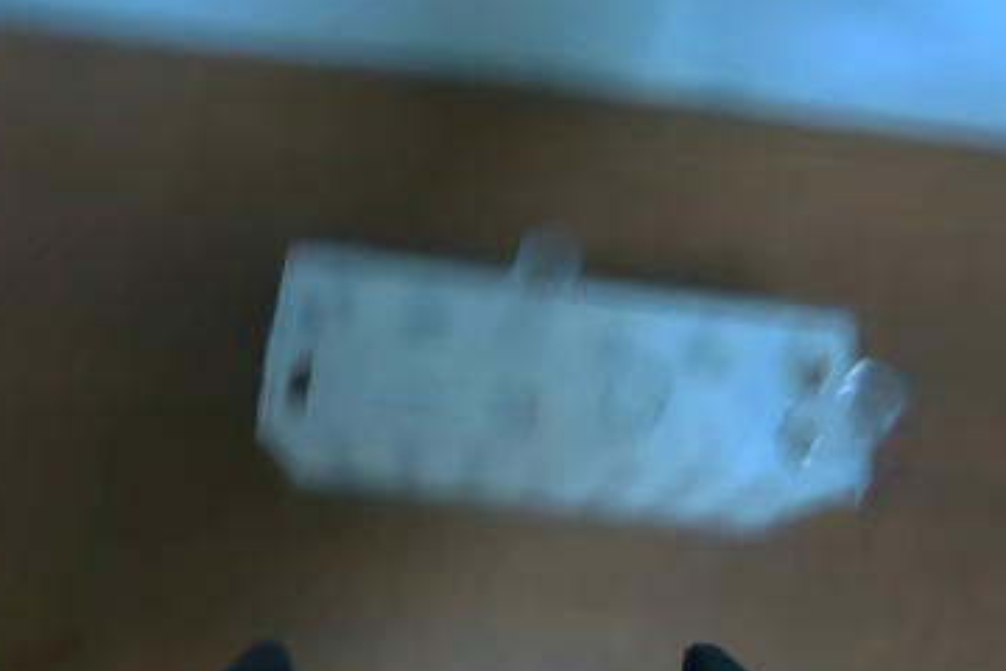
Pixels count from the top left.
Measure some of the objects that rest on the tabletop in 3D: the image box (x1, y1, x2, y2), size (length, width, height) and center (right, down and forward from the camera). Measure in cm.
white metal plate: [260, 243, 872, 531]; [18.3, 6.2, 9.0]; [1.7, 2.7, 31.6] cm

